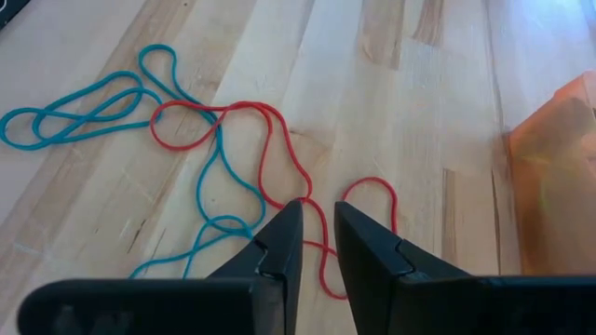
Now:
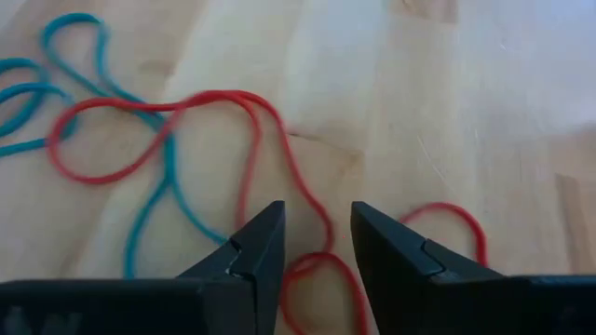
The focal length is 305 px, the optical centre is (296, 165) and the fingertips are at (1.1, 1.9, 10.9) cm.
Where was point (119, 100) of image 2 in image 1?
[188, 102]
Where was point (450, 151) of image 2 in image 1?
[383, 148]
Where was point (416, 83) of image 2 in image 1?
[367, 105]
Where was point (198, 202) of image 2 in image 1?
[236, 166]
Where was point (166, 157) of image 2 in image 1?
[217, 138]
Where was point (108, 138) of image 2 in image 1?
[182, 124]
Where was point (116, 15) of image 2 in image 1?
[182, 46]
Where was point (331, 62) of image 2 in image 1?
[317, 88]
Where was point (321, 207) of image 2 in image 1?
[306, 174]
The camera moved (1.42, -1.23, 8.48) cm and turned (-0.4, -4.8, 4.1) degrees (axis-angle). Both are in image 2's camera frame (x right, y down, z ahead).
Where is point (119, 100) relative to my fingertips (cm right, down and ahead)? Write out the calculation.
Same point in image 1: (188, 102)
Lens distortion: small
With the camera's turn undone = (188, 102) rotated by (0.4, 4.8, -4.1) degrees = (212, 108)
Disparity in x = 212 − 119 = 93 px
Pixels from centre = 212 − 296 = -84 px
Depth = (focal length × move right − pixels from centre × move ahead) ÷ disparity = (305 × 1.42 − (-84) × 8.48) ÷ 93 = (433.1 − (-712.32)) ÷ 93 = 1145.42 ÷ 93 = 12.3 cm
Right of the camera = (x − centre x) × depth ÷ focal length = (119 − 296) × 12.3 ÷ 305 = -7.1 cm
Down from the camera = (y − centre y) × depth ÷ focal length = (100 − 165) × 12.3 ÷ 305 = -2.6 cm
Offset = (right, down, depth) − fingertips = (-7.1, -2.6, 12.3) − (1.1, 1.9, 10.9) = (-8.2, -4.5, 1.4) cm
If I closed now, would that point be between the fingertips? no
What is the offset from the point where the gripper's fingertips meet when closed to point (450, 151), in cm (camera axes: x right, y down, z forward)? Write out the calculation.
Same point in image 1: (383, 148)
Lens distortion: small
With the camera's turn undone = (383, 148) rotated by (0.4, 4.8, -4.1) degrees = (410, 138)
Disparity in x = 410 − 450 = -40 px
Pixels from centre = 410 − 296 = 114 px
Depth = (focal length × move right − pixels from centre × move ahead) ÷ disparity = (305 × 1.42 − 114 × 8.48) ÷ (-40) = (433.1 − 966.72) ÷ (-40) = -533.62 ÷ (-40) = 13.3 cm
Right of the camera = (x − centre x) × depth ÷ focal length = (450 − 296) × 13.3 ÷ 305 = 6.7 cm
Down from the camera = (y − centre y) × depth ÷ focal length = (151 − 165) × 13.3 ÷ 305 = -0.6 cm
Offset = (right, down, depth) − fingertips = (6.7, -0.6, 13.3) − (1.1, 1.9, 10.9) = (5.6, -2.5, 2.4) cm
If I closed now, would that point be between the fingertips? no
